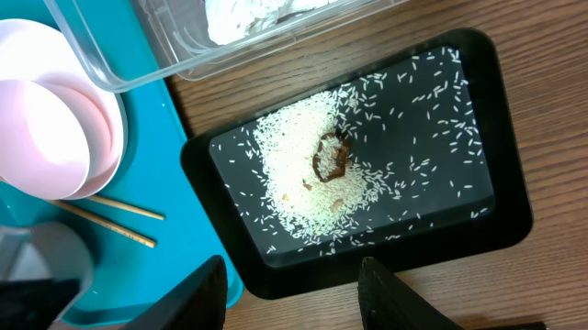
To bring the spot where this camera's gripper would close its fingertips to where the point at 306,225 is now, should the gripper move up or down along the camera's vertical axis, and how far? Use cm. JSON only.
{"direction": "down", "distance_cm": 3.2}

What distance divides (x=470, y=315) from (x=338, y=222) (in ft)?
0.606

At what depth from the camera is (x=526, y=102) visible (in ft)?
0.825

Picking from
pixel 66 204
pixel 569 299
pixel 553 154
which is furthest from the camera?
pixel 66 204

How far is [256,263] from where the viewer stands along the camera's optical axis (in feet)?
1.109

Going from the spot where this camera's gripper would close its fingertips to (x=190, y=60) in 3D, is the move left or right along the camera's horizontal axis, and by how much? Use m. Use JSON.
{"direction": "left", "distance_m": 0.061}

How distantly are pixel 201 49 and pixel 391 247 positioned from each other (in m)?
0.270

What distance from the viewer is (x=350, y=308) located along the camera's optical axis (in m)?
0.350

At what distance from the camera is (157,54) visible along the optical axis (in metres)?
0.280

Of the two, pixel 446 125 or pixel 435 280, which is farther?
pixel 435 280

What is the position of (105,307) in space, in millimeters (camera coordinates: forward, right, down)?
(413, -261, 202)

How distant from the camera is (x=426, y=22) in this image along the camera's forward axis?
0.806ft

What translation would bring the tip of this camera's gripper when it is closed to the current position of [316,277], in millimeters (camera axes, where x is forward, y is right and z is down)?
(220, 27, 85)

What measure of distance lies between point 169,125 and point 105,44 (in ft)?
0.323

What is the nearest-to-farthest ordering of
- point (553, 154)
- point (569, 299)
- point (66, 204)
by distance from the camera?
point (553, 154), point (569, 299), point (66, 204)

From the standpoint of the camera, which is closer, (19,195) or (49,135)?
(49,135)

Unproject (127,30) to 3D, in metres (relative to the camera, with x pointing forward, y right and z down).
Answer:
(0.285, -0.158, -0.129)

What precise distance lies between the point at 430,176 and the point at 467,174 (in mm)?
33

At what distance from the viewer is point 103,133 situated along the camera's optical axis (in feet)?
0.967

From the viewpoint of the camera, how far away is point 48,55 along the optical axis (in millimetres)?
299

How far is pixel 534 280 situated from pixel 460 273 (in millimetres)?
70

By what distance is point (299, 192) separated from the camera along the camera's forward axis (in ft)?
1.011

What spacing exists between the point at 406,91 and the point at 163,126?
0.792 ft

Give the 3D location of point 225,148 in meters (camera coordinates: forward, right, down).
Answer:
(0.307, -0.068, -0.016)

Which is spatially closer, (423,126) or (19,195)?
(423,126)

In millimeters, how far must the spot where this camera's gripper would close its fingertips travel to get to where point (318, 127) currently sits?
203

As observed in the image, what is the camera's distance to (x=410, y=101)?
264 millimetres
